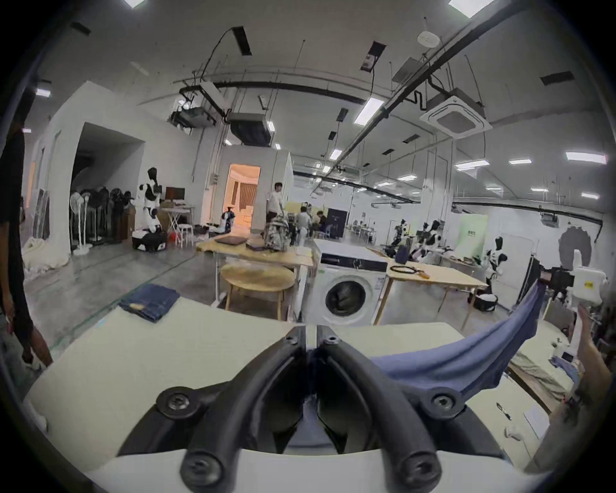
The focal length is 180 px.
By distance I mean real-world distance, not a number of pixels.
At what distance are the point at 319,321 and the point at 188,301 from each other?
1.05 m

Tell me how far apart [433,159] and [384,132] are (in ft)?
8.11

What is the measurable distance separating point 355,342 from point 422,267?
177.2 cm

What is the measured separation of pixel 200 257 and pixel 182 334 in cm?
291.6

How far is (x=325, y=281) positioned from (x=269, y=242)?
588 mm

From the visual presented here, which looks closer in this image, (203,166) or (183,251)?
(183,251)

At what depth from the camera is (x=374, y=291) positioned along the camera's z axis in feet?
4.82

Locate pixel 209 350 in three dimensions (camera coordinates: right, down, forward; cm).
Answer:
(-37.4, 39.2, 56.1)

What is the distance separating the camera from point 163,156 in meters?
3.50

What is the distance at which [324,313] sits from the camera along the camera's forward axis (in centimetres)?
149.0

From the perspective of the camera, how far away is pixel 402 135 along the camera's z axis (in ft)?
20.50

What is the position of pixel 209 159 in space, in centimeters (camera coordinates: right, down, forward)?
(-310.7, -277.3, 482.2)

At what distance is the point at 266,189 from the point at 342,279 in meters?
5.26

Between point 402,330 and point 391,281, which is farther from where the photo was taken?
point 391,281

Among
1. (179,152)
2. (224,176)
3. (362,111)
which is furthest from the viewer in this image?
(224,176)

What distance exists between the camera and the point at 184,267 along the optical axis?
2.46 metres

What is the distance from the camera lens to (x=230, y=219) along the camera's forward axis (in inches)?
131.35

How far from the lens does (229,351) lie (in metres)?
0.59

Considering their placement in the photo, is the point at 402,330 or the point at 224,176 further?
the point at 224,176

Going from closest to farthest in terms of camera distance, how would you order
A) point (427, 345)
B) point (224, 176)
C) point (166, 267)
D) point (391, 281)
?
1. point (427, 345)
2. point (391, 281)
3. point (166, 267)
4. point (224, 176)

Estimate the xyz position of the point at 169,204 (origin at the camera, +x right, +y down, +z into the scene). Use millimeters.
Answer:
(-3572, -1102, 3753)

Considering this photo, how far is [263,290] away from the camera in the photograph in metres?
1.48

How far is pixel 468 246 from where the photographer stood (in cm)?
378.7
